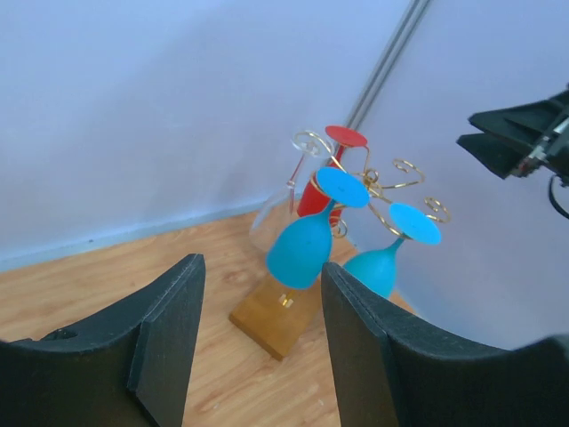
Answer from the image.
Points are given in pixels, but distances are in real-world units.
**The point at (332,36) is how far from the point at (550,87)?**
approximately 0.397 m

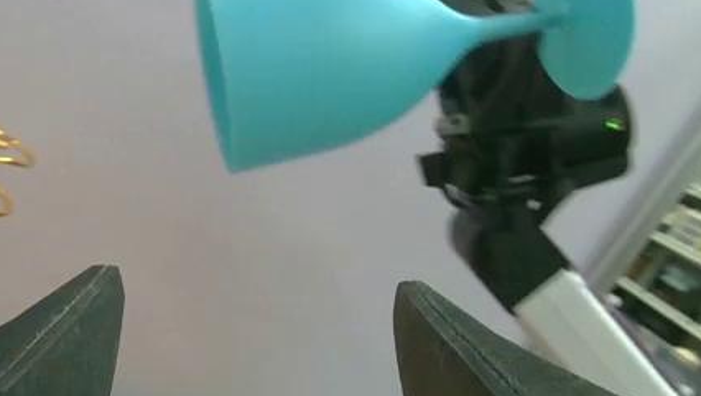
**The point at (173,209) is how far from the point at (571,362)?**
approximately 0.452 m

